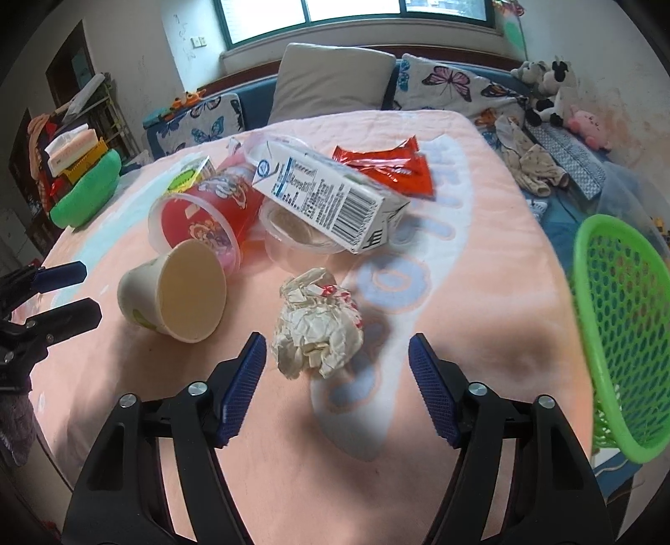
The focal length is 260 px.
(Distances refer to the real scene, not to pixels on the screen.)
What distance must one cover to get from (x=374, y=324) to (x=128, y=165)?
185.1 centimetres

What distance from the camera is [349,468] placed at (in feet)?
0.359

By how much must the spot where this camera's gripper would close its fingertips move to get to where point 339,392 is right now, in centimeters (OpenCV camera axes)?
(0.0, 3.5, 1.1)

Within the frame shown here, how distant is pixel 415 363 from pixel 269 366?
0.312 ft

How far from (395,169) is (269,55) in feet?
6.126

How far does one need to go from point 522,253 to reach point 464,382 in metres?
0.159

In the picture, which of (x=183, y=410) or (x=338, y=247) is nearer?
(x=183, y=410)

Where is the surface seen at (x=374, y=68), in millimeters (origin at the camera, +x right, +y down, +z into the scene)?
(153, -832, 816)

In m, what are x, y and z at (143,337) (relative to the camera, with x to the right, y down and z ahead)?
(-0.179, 0.062, 0.183)

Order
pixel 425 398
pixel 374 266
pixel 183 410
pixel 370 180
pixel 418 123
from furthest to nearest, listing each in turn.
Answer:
1. pixel 418 123
2. pixel 374 266
3. pixel 370 180
4. pixel 425 398
5. pixel 183 410

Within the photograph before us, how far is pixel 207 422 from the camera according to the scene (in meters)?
0.062

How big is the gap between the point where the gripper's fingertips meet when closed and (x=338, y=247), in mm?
66

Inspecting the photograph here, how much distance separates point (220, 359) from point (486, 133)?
1.071 meters

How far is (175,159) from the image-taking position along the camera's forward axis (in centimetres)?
49.9

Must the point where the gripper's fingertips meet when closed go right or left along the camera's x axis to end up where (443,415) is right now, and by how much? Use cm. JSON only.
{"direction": "right", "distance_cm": 3.5}

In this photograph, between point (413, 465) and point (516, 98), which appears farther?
point (516, 98)

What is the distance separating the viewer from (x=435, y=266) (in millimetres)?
187

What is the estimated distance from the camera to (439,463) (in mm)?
103

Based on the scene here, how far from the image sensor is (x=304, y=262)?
0.683 feet

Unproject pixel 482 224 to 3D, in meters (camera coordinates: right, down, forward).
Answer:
(0.132, -0.042, 0.206)

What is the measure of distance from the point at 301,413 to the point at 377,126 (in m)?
0.412

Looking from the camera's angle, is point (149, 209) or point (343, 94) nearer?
point (149, 209)

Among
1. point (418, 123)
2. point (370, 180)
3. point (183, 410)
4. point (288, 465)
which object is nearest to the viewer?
point (183, 410)

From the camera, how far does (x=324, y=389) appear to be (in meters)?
0.143

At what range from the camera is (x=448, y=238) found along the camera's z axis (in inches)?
7.97

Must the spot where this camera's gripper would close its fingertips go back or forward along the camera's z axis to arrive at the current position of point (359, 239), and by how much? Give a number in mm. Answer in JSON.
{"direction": "forward", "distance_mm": 27}

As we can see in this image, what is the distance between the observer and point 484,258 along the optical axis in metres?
0.183
